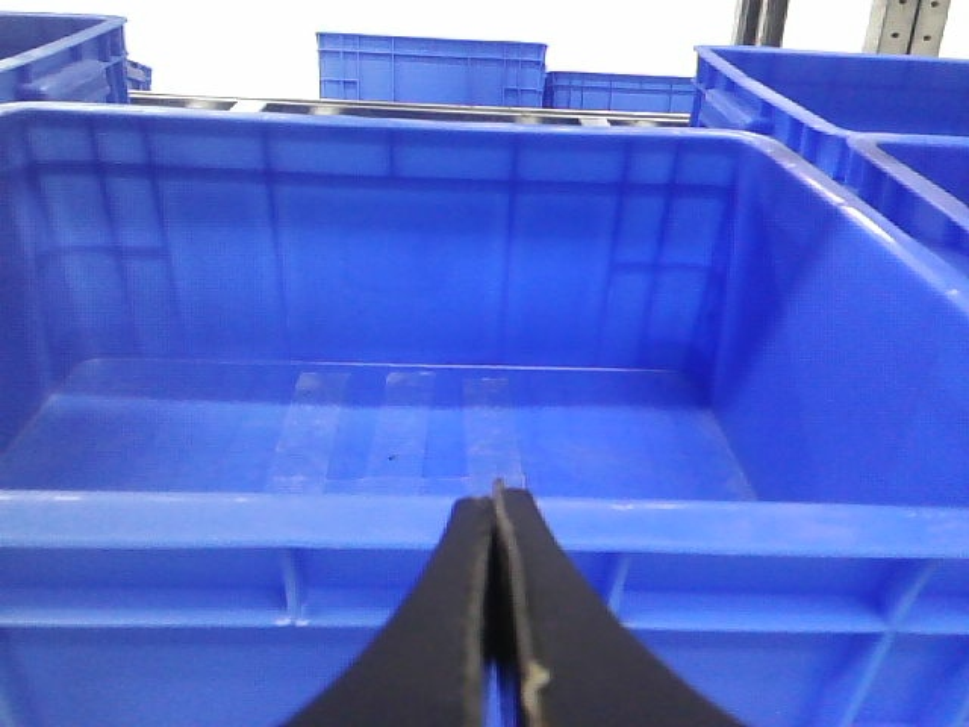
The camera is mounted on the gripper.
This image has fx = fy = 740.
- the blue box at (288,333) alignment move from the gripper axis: 12.8 cm left, 8.9 cm down
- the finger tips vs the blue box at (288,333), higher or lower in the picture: lower
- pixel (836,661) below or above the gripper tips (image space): below
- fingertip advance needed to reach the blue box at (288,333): 35.1 cm
